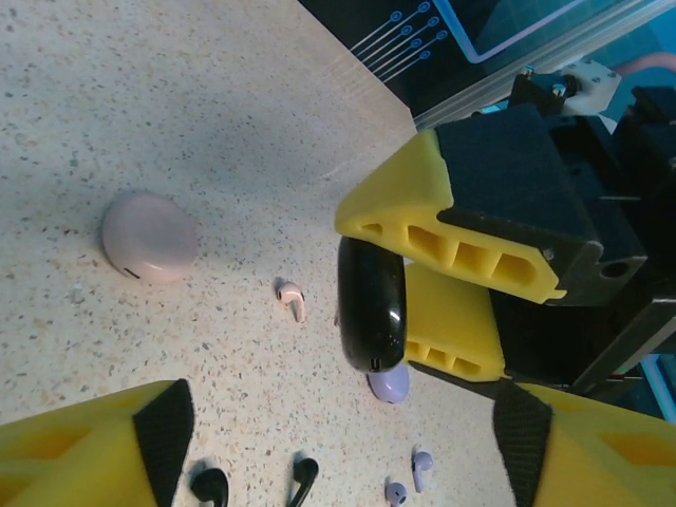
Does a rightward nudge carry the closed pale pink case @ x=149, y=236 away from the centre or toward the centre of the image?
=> Toward the centre.
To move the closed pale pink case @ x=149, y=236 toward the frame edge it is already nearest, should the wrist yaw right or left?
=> Right.
